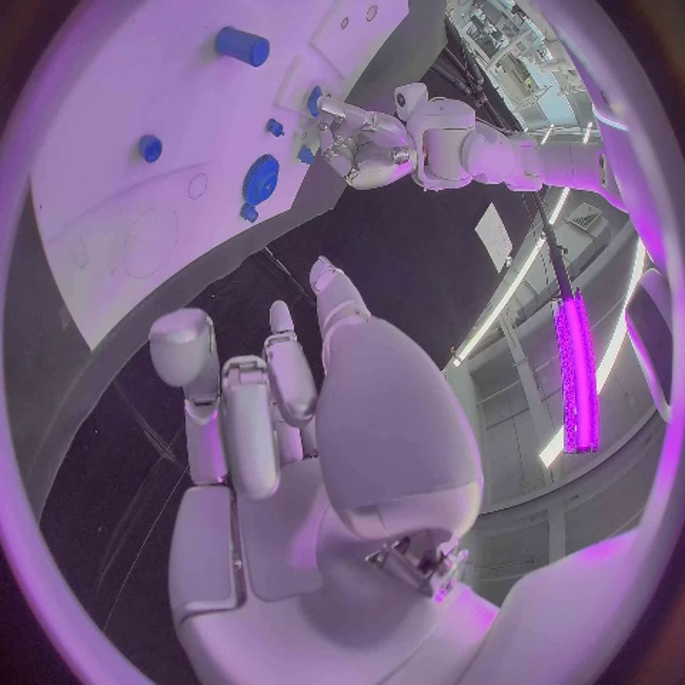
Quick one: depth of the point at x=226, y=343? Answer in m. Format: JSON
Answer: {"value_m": 0.731}
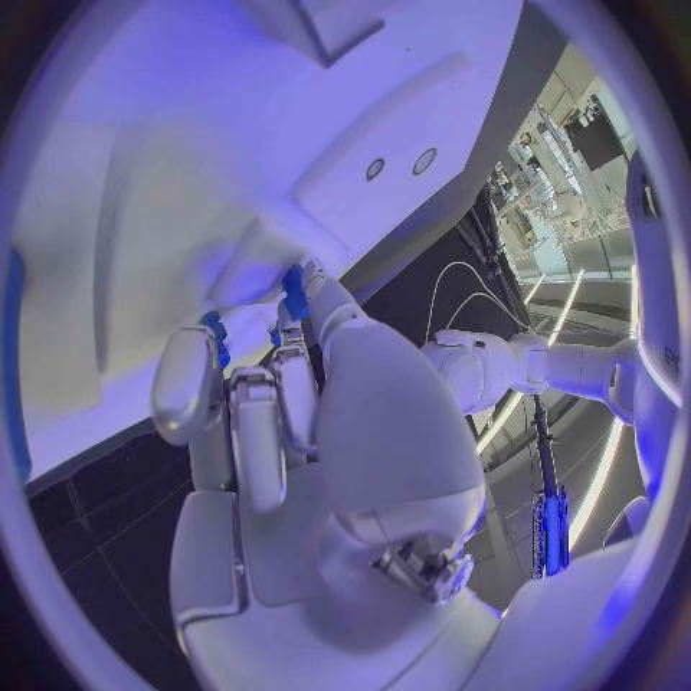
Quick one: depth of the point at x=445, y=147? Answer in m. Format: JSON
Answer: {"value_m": 0.104}
